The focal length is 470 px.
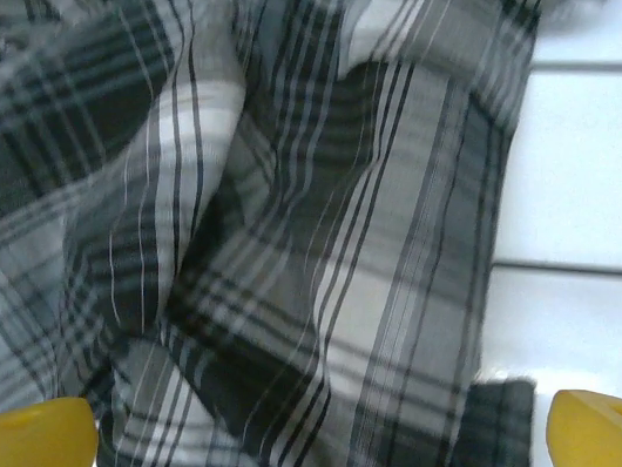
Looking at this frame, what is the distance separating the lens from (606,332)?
0.658 feet

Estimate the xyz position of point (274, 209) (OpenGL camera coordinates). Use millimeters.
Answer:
(-17, 11, -211)

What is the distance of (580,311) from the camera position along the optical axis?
20.4 centimetres

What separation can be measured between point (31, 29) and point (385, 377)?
0.257m

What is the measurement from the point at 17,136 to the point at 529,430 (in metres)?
0.262

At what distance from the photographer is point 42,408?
0.081m

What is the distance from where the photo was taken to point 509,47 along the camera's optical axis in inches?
8.97

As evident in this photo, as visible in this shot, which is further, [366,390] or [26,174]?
[26,174]

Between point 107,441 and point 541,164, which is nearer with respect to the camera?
point 107,441

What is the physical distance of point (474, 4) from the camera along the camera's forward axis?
228 millimetres

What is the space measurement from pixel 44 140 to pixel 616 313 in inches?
10.73

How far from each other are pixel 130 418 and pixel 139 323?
0.129 feet

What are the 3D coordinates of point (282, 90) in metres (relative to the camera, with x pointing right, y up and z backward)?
(-0.014, 0.069, -0.228)

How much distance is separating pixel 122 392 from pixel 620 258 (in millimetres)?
223

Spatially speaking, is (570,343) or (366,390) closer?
(366,390)

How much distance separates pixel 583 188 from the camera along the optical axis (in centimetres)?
21.5

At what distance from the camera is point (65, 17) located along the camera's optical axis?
0.805 feet

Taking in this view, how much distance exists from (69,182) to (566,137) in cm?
23.8

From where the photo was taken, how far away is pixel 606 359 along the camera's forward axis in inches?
7.81

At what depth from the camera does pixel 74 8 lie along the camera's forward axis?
0.803 feet

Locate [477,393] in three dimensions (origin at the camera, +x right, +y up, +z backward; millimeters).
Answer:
(71, -68, -195)
